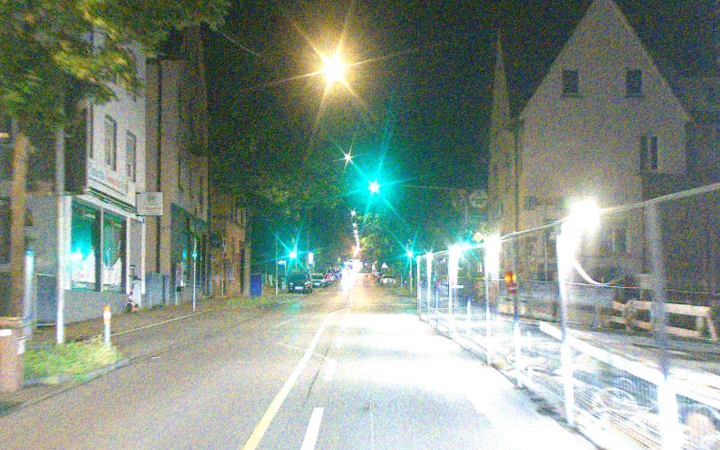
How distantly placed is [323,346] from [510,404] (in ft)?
30.7

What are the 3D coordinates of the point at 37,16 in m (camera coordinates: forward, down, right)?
(16.43, -3.10, -5.06)

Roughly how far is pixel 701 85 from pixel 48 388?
37178mm

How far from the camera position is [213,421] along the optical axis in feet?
34.9

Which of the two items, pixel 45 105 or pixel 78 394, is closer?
pixel 78 394

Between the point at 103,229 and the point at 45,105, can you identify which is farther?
the point at 103,229

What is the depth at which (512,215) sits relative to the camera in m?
46.8

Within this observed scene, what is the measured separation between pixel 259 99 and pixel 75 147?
30.5m

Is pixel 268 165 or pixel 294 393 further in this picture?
pixel 268 165

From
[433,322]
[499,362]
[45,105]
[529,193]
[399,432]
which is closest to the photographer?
[399,432]

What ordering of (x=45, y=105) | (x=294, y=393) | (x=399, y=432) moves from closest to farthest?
(x=399, y=432), (x=294, y=393), (x=45, y=105)

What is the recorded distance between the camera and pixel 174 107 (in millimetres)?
44972

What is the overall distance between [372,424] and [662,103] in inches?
1398

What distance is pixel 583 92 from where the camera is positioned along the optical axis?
43.1 metres

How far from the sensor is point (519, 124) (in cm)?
4357

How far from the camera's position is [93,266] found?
31790 millimetres

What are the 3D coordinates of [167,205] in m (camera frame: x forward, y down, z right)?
(44.51, -0.79, -8.25)

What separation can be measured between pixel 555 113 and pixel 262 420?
112ft

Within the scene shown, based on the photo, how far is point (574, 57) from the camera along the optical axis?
4320 cm

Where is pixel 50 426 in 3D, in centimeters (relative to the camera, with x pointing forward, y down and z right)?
(1066, 199, -320)

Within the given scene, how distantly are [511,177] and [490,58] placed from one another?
6.80 metres

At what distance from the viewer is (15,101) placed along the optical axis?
15307 mm

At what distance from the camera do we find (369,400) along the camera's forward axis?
12.3 m
